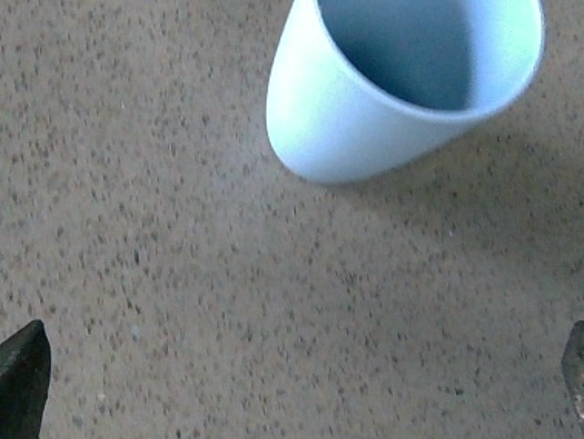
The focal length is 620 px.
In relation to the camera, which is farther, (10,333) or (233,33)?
(233,33)

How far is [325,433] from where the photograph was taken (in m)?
0.25

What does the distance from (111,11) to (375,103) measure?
0.15 meters

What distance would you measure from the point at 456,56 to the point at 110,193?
0.487ft

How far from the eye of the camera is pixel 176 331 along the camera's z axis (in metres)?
0.24

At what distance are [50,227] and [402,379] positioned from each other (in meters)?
0.16

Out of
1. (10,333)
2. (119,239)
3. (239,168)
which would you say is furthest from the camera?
(239,168)

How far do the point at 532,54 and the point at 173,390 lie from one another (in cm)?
17.4

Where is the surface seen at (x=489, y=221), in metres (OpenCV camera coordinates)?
(0.093, 0.001, 0.300)

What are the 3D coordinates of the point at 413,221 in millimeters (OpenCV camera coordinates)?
(56, 1, 289)

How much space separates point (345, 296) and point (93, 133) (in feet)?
0.42

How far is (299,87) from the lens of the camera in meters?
0.21

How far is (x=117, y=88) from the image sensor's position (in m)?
0.27

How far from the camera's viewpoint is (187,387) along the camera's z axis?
0.788ft

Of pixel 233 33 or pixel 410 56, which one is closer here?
pixel 410 56

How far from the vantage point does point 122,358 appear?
0.24 m

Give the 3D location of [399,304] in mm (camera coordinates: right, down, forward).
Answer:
(47, 37, 276)

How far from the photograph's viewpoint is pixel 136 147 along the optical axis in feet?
0.86

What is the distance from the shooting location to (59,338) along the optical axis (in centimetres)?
23.1

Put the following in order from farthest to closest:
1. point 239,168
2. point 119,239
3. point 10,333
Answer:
1. point 239,168
2. point 119,239
3. point 10,333

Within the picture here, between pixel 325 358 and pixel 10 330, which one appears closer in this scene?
pixel 10 330

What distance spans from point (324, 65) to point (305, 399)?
0.452 feet

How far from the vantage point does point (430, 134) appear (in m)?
0.19
